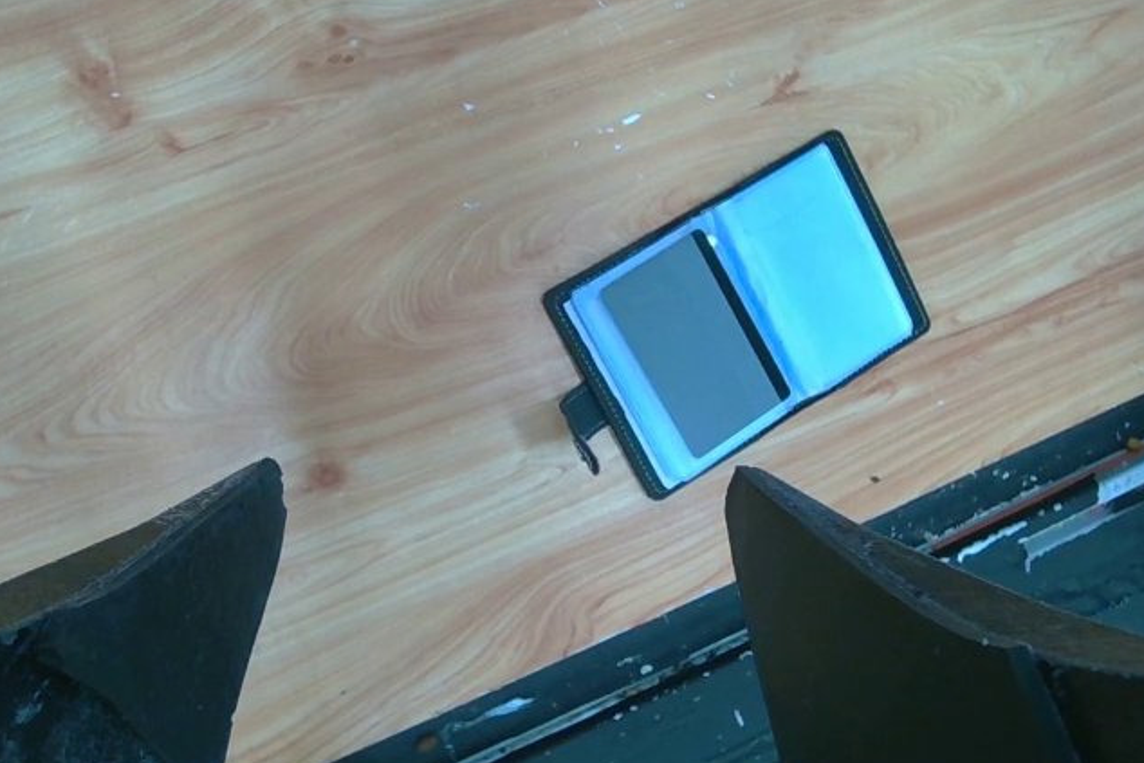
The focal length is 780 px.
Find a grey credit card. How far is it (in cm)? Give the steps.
Position in the image: (675, 307)
Edge pixels: (648, 260), (746, 426)
Apparent size = sqrt((746 - 648)^2 + (426 - 260)^2) = 193 px
Physical size: about 8.5 cm
Depth = focal length * physical size / apparent size = 780 * 8.5 / 193 = 34.4 cm
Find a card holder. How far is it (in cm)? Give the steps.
Position in the image: (755, 302)
Edge pixels: (564, 417), (889, 232)
Apparent size = sqrt((889 - 564)^2 + (417 - 232)^2) = 374 px
Physical size: about 17.2 cm
Depth = focal length * physical size / apparent size = 780 * 17.2 / 374 = 35.9 cm
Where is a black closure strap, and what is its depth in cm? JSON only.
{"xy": [580, 403], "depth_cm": 33.5}
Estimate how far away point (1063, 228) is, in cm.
38.1
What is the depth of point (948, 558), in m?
0.382
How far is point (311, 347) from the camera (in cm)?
31.3
